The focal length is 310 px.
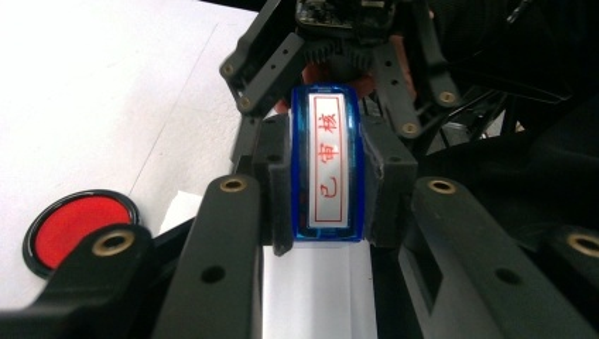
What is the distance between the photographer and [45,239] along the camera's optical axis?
0.20 metres

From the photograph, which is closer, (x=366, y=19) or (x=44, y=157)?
(x=366, y=19)

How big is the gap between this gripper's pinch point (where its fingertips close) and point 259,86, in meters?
0.07

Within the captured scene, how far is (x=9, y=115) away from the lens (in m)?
0.27

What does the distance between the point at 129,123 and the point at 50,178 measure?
8.0 cm

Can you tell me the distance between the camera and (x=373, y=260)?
24.8 cm

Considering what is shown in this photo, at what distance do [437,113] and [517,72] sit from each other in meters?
0.26

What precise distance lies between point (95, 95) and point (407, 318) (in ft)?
1.14

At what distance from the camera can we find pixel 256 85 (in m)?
0.16

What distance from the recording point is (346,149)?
8.7cm

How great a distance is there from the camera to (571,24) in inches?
11.73

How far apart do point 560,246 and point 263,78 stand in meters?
0.14

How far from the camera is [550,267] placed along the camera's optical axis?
62 mm

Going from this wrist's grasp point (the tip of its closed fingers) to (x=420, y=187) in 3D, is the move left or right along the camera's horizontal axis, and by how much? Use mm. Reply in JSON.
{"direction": "right", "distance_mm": 26}

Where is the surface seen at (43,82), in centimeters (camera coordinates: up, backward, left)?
(8.7, -30.2, 25.5)

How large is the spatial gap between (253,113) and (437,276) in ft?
0.40

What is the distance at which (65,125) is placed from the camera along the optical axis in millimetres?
276

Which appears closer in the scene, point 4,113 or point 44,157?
point 44,157

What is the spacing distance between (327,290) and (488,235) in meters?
0.18

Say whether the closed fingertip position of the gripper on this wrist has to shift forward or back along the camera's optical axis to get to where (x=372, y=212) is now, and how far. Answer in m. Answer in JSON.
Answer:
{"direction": "back", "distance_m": 0.022}

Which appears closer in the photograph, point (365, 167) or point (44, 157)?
point (365, 167)

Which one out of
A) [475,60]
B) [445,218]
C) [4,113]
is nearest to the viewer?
[445,218]

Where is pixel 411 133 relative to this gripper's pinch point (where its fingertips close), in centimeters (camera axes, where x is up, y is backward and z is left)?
(1.1, -2.9, -4.5)

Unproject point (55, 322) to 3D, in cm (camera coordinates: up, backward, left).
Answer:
(-2.0, -4.0, 3.2)

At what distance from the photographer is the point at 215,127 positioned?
308 mm

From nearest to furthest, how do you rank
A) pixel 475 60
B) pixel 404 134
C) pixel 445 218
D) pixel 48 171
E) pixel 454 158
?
pixel 445 218 < pixel 404 134 < pixel 48 171 < pixel 475 60 < pixel 454 158

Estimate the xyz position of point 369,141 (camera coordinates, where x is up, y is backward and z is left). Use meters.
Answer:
(0.008, -0.090, -0.020)
